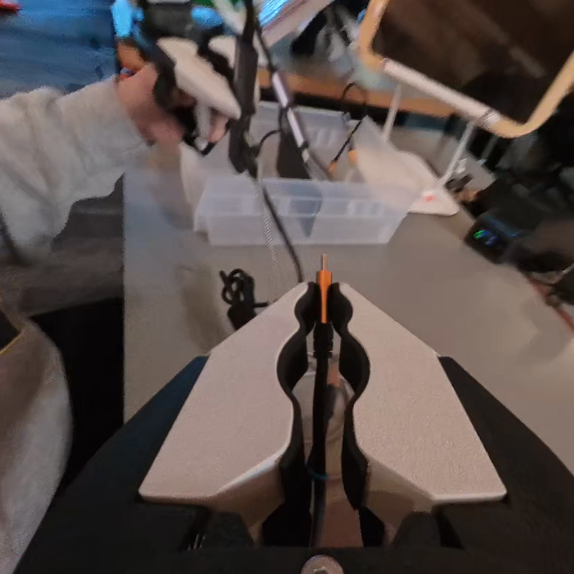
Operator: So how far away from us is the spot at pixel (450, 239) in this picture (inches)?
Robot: Close to 24.1 inches.
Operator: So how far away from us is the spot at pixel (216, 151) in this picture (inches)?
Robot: Close to 22.1 inches.
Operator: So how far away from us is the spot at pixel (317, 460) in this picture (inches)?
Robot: Close to 4.8 inches.
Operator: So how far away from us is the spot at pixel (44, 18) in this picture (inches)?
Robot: Close to 118.1 inches.
